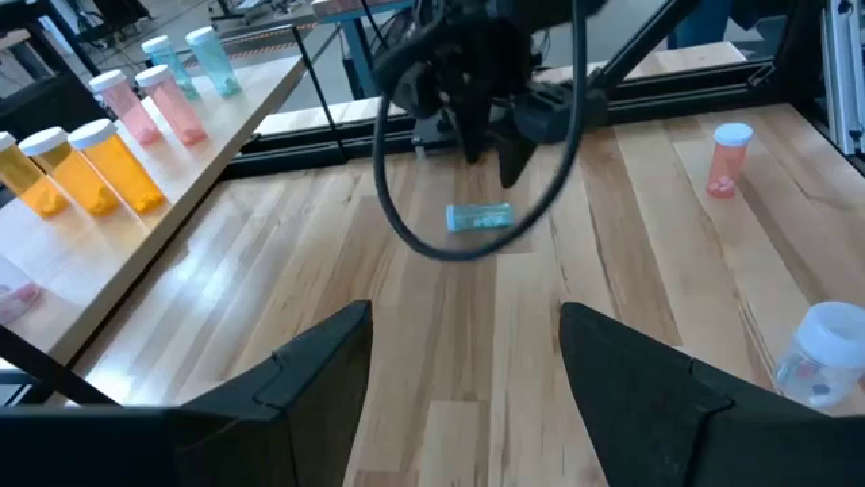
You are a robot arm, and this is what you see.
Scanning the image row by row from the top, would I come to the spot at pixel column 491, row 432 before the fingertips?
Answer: no
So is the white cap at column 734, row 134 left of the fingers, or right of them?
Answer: right
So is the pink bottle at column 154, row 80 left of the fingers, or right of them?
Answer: left
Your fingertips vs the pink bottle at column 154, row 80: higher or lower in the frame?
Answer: lower
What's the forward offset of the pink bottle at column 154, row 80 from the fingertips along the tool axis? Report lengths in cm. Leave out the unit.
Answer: 27.8
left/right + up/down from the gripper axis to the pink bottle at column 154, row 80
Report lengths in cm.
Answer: 23.9 to the left, 6.3 up
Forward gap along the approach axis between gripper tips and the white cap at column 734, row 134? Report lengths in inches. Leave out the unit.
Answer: 11.3
